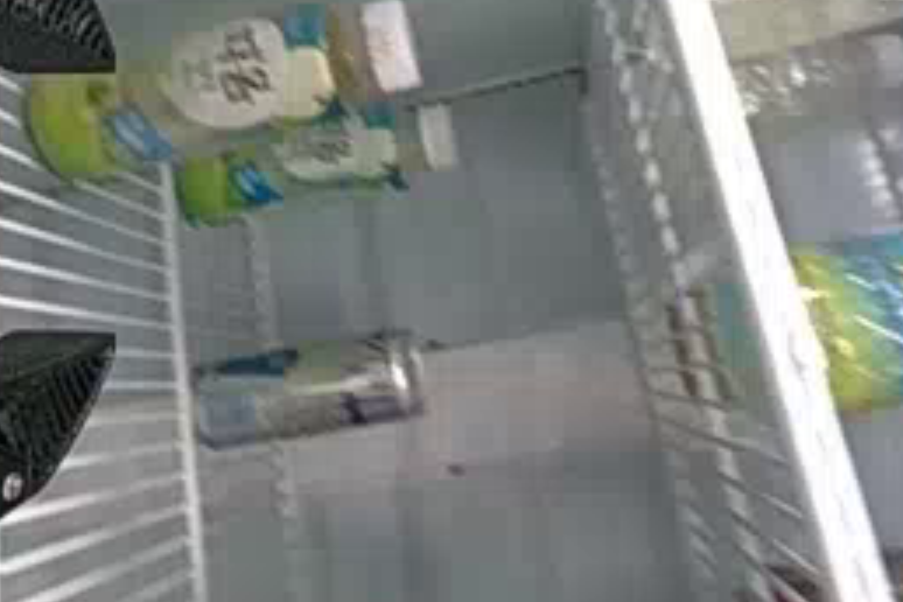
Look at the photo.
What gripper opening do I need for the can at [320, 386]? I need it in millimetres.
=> Looks like 49 millimetres.
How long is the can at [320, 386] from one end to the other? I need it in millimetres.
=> I'd say 130 millimetres.
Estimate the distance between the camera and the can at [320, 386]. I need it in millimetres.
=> Looks like 426 millimetres.
